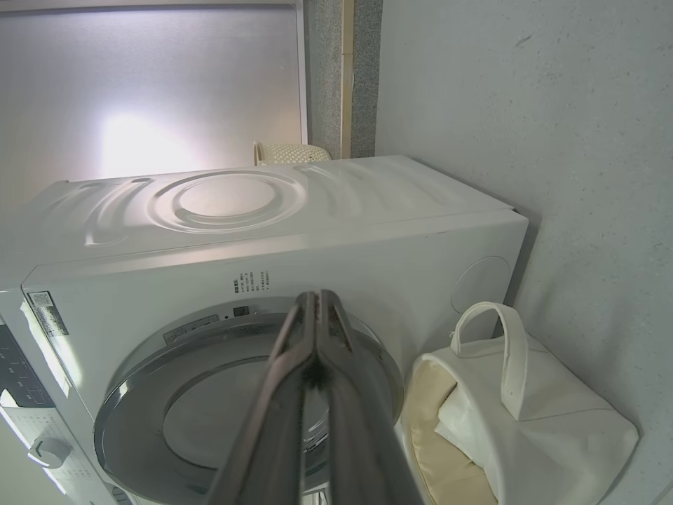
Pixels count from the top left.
Looking through the camera, the point at [31, 42] is about 949 millimeters away.
Of the point at [195, 107] and the point at [242, 330], the more remote from the camera is the point at [195, 107].
Between the point at [188, 182] and the point at [561, 153], the nearer to the camera turns out to be the point at [561, 153].
Of the point at [443, 113] and the point at [486, 205], the more remote from the camera is the point at [443, 113].
The Euclidean distance from the point at [195, 107] to the point at [31, 42] measures 504 millimeters.
